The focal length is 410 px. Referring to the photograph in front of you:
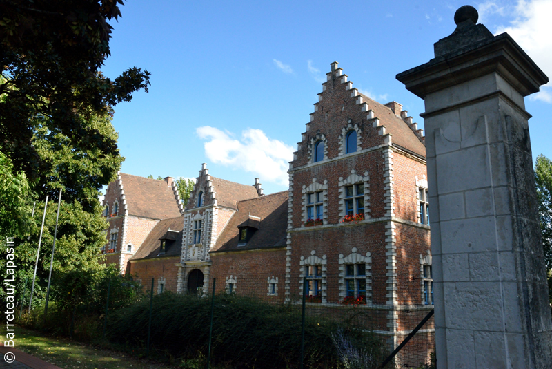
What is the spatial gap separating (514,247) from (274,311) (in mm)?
7287

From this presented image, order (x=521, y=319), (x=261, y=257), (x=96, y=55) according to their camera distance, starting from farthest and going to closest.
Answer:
(x=261, y=257) > (x=96, y=55) > (x=521, y=319)

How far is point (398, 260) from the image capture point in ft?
61.7

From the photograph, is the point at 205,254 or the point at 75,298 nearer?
the point at 75,298

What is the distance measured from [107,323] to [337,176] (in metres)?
12.9

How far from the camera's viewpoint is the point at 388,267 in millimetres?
18500

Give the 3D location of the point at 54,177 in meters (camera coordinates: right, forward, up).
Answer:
(-13.19, 24.30, 0.43)

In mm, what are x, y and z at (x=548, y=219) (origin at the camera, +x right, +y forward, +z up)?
(23922, 35719, -3054)

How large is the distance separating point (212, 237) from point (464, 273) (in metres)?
27.1

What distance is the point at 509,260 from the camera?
4.02 metres

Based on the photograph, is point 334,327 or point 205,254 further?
point 205,254

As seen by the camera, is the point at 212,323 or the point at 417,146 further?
the point at 417,146

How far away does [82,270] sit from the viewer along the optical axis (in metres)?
17.0

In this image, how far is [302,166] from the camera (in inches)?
939

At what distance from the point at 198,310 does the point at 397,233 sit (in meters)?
11.1

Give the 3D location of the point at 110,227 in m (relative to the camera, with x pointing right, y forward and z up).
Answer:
(-16.94, 41.59, -4.40)

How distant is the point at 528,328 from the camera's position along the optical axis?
155 inches

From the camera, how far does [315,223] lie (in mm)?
22203

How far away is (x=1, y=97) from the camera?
1262cm

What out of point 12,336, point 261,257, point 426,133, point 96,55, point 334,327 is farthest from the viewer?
point 261,257

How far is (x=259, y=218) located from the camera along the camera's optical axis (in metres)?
29.5

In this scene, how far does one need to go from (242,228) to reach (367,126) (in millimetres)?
11889

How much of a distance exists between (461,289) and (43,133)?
25.4 m
